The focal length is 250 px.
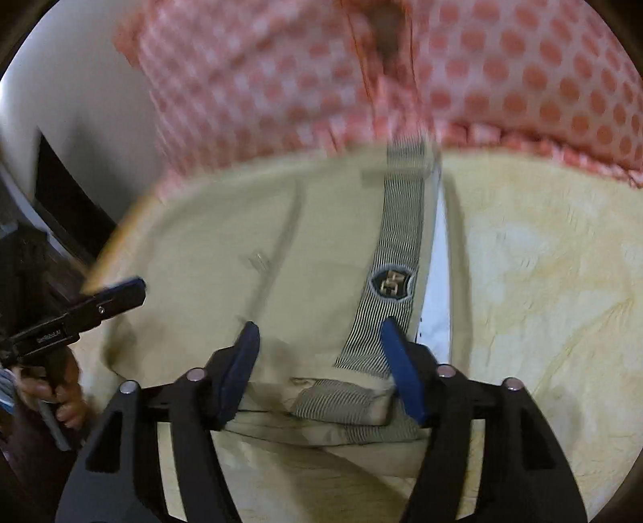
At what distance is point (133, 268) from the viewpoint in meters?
0.29

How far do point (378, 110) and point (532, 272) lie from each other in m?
0.23

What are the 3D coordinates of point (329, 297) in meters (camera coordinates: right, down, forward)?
(0.005, 0.017, 0.123)

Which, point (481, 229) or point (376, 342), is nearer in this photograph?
point (376, 342)

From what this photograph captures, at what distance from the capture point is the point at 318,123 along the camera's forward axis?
0.27 m

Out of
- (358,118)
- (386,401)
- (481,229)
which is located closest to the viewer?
(386,401)

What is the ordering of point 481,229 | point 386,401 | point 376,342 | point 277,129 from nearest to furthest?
point 386,401
point 376,342
point 481,229
point 277,129

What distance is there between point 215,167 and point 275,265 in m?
0.31

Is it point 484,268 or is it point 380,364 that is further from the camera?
point 484,268

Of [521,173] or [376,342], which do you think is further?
[521,173]

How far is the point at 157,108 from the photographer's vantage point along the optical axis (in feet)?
1.02

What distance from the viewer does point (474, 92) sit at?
0.17 meters

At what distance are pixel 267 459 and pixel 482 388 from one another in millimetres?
108

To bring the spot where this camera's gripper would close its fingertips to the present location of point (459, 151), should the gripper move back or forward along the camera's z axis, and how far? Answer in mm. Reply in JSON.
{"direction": "forward", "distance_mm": 55}

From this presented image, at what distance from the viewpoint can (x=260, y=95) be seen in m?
0.26

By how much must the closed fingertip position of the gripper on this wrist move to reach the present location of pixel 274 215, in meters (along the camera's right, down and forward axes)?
(-0.035, -0.072, 0.050)

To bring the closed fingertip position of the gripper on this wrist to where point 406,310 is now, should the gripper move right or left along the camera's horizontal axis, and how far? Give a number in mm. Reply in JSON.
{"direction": "right", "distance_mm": 38}

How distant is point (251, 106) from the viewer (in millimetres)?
270

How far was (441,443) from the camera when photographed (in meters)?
0.04

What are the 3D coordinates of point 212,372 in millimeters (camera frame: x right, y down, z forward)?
(-38, 38, 74)

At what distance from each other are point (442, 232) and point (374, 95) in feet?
0.71

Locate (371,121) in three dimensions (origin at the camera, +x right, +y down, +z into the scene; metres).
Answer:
(0.056, -0.154, 0.234)

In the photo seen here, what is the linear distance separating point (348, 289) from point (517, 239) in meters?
0.11

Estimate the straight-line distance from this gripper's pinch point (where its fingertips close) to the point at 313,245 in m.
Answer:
0.05

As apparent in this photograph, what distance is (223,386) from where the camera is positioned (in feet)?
0.23

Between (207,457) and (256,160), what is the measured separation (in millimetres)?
357

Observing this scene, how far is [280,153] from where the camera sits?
31.3cm
